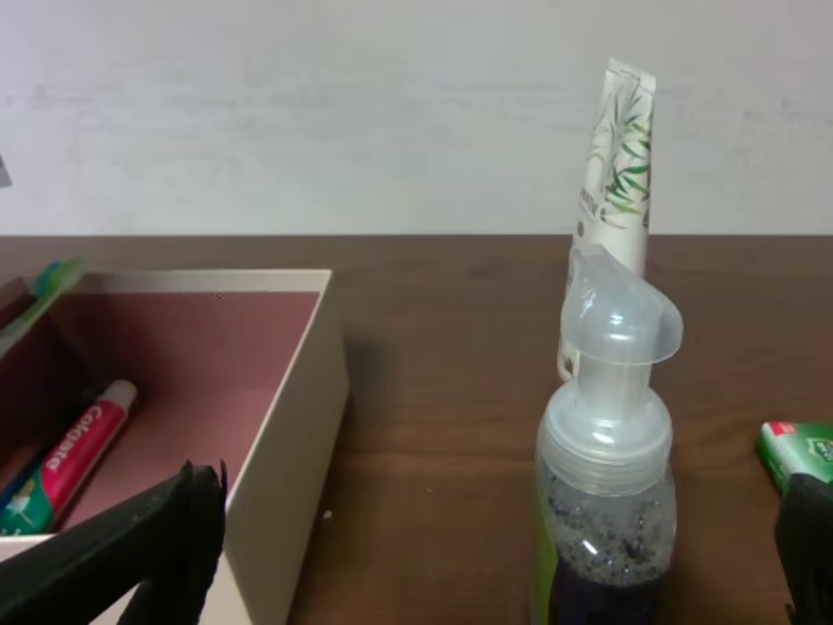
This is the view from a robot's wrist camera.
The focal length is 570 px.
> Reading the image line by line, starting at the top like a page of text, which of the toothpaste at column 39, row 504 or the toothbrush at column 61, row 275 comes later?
The toothpaste.
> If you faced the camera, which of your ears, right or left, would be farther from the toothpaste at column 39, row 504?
Left.
